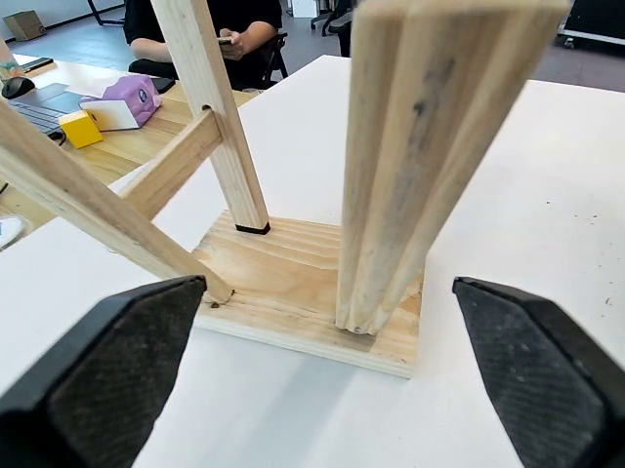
I want to know how far pixel x=125, y=377 is from the camera.
1. 6.1 centimeters
2. 12.3 centimeters
1
Is it more than 23 centimeters from the camera to pixel x=158, y=183?
1. No
2. Yes
1
what depth is pixel x=505, y=413 at
1. 26.0 centimeters
2. 7.2 centimeters
3. 13.7 centimeters
4. 3.8 centimeters
2
the depth at pixel x=343, y=415?
1. 45.7 centimeters
2. 22.6 centimeters
2
closest to cam between pixel x=406, y=383 and pixel x=562, y=221?
1. pixel x=406, y=383
2. pixel x=562, y=221
1
What is the depth value of pixel x=172, y=357?
1. 7.9 centimeters
2. 15.6 centimeters
3. 30.9 centimeters
1
